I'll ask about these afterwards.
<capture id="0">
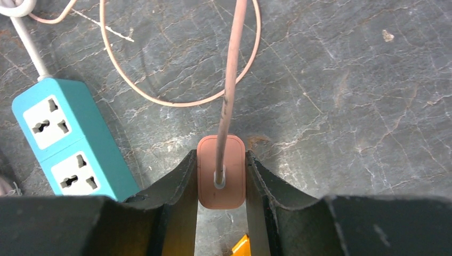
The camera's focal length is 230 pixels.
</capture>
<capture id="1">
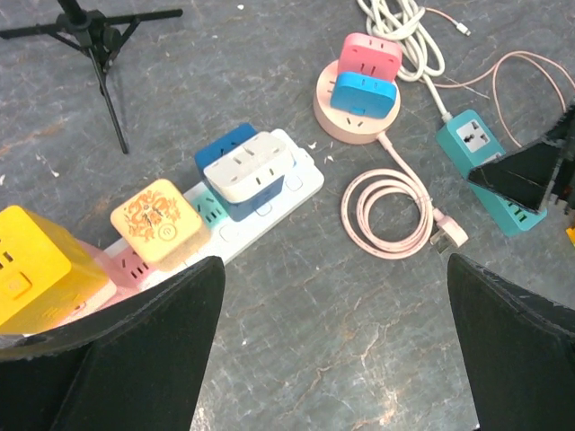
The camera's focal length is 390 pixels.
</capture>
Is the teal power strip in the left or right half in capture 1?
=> right
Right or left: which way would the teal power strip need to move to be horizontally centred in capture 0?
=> right
